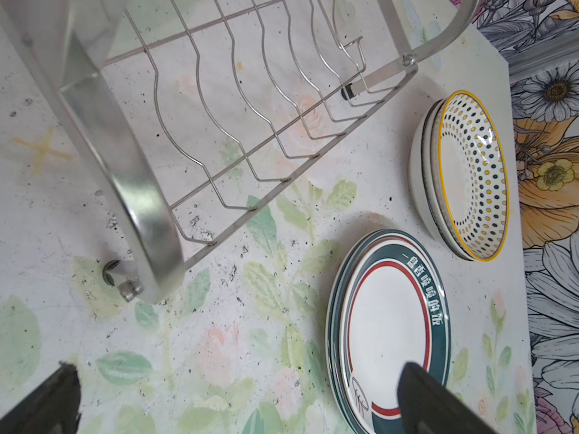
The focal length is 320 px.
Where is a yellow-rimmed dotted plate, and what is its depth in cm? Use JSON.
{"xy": [472, 189], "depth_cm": 46.6}
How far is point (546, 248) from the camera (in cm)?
64.6
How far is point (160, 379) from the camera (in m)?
0.224
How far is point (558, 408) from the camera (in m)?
0.588
